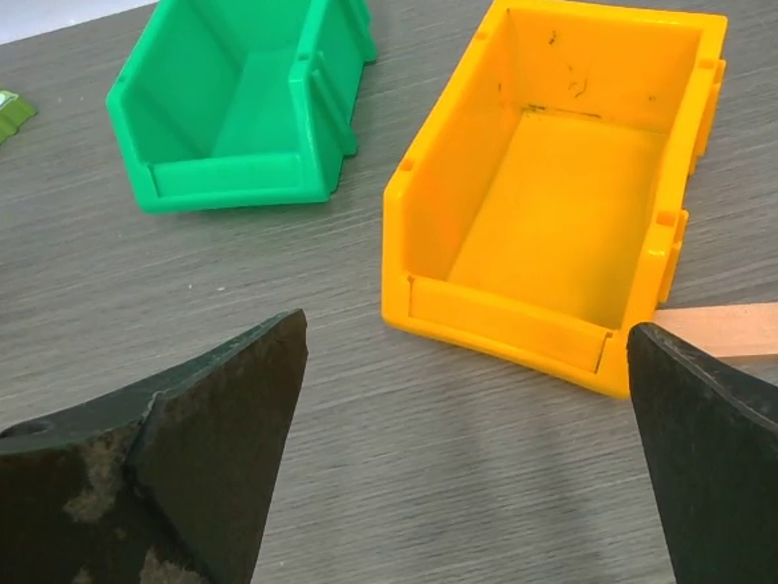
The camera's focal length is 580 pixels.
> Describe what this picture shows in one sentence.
Two empty open-fronted plastic bins, one green and one yellow-orange, sit on a grey wood-grain surface, with a wooden piece at the right, part of a small green object at the left edge, and dark gripper fingers in the foreground.
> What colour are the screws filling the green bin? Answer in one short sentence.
There are no screws in the green bin; it's empty.
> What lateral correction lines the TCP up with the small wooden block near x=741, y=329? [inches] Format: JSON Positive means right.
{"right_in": 4.9}
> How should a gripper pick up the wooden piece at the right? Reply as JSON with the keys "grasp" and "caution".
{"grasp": "close the fingers across its narrow width, on its long sides", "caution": "avoid bumping the plastic bin next to it"}
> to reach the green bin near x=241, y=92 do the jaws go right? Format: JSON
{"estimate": false}
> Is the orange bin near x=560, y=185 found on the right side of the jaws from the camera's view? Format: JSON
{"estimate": true}
